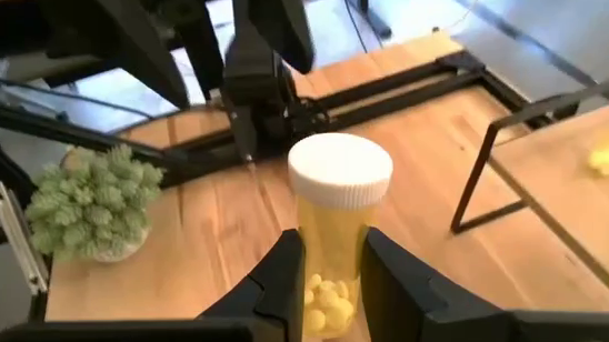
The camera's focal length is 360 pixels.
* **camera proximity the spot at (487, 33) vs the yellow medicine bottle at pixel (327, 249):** the yellow medicine bottle at pixel (327, 249)
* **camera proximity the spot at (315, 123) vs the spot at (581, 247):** the spot at (581, 247)
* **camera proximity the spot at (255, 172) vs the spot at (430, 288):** the spot at (430, 288)
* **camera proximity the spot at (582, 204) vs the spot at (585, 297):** the spot at (582, 204)
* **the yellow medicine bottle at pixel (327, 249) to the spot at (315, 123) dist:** 49 centimetres
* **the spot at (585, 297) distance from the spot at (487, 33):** 224 centimetres
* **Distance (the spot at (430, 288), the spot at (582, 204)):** 30 centimetres
